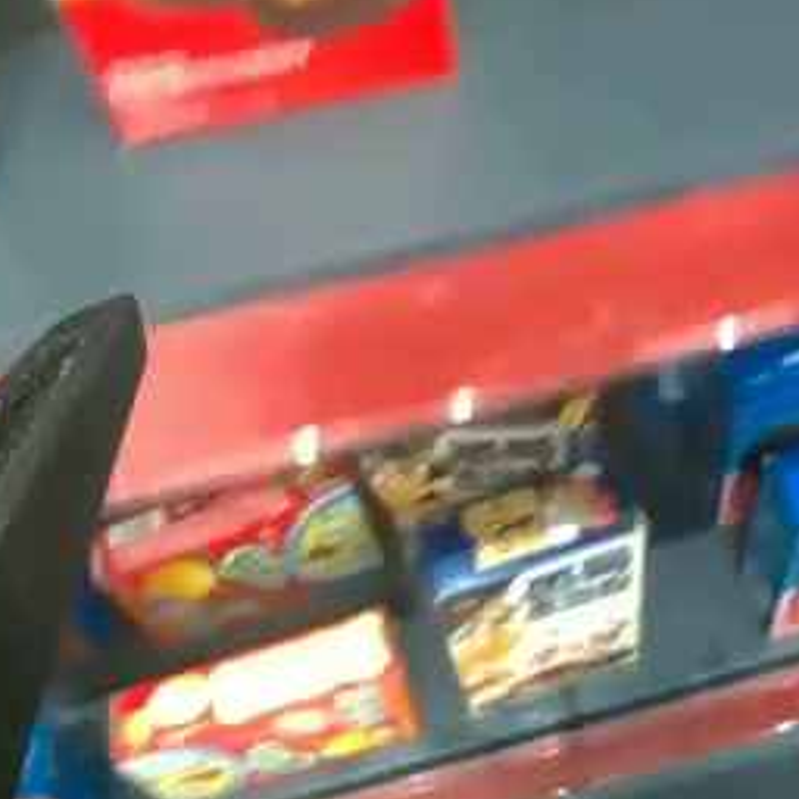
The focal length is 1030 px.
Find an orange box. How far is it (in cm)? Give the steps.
Pixel: (294, 703)
Edge pixels: (113, 762), (402, 670)
Size in the image = sqrt((402 - 113)^2 + (762 - 670)^2) = 303 px
Physical size: about 15.3 cm
Distance = focal length * physical size / size in the image = 1030 * 15.3 / 303 = 52.0 cm
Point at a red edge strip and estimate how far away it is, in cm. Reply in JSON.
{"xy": [566, 307], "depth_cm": 26.8}
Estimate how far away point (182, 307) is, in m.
0.253
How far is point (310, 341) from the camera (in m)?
0.260
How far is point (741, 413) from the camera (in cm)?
56.5
